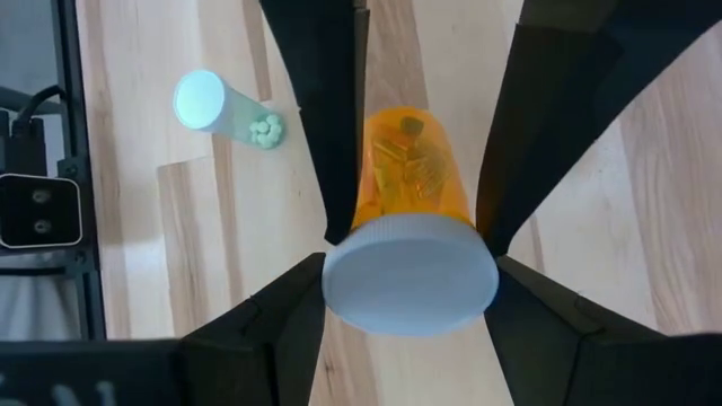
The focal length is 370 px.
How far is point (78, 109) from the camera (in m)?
0.26
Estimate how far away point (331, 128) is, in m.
0.07
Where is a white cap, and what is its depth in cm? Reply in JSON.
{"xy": [410, 271], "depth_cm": 8.9}
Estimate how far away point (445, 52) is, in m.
0.20
